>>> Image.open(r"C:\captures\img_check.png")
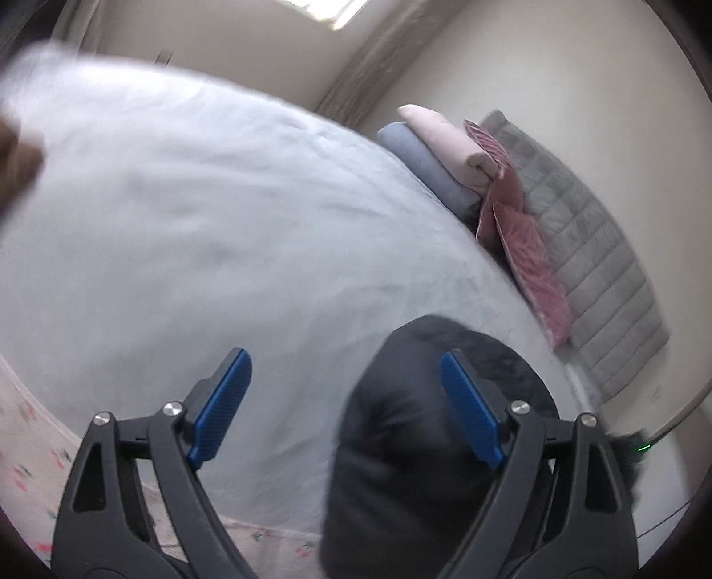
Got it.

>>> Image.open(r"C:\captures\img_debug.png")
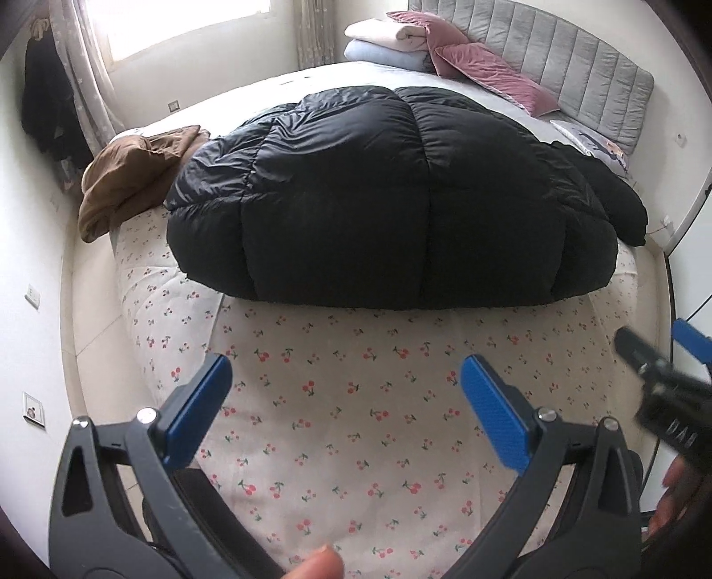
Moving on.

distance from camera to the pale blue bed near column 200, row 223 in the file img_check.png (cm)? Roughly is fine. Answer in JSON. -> {"estimate_cm": 24}
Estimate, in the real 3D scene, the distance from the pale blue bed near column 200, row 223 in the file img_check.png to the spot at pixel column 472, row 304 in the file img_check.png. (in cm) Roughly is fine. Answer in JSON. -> {"estimate_cm": 49}
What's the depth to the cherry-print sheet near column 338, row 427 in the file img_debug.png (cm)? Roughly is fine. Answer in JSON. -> {"estimate_cm": 24}
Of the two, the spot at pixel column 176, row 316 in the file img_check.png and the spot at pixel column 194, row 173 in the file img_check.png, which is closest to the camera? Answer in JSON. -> {"estimate": "spot at pixel column 176, row 316 in the file img_check.png"}
